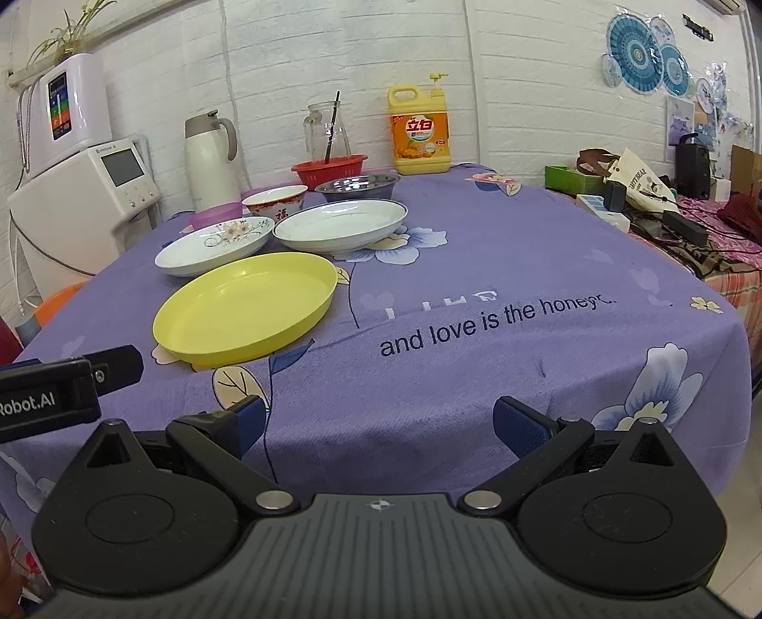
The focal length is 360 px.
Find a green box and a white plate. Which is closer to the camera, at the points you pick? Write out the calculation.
Green box: at (562, 179), depth ≈ 88.9 cm
White plate: at (339, 224), depth ≈ 49.0 cm
Comparison: 49.0 < 88.9
Answer: white plate
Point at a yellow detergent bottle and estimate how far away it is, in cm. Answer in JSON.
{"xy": [419, 117], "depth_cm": 76.8}
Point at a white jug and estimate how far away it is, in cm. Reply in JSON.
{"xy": [210, 151], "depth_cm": 73.1}
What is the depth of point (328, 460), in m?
0.182
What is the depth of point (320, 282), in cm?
33.6
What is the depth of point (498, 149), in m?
0.929
